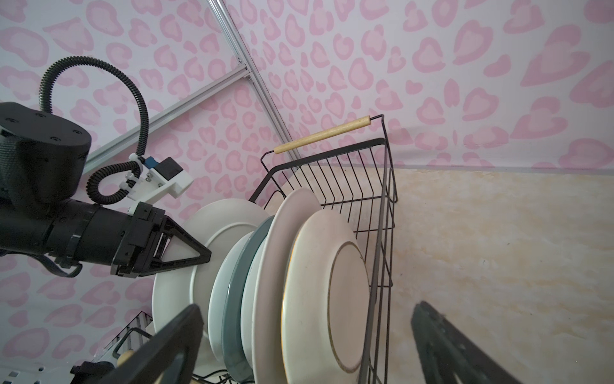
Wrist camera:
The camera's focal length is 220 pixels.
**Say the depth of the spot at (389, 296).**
0.341 meters

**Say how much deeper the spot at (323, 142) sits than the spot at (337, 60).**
0.228 meters

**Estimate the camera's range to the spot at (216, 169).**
0.758 meters

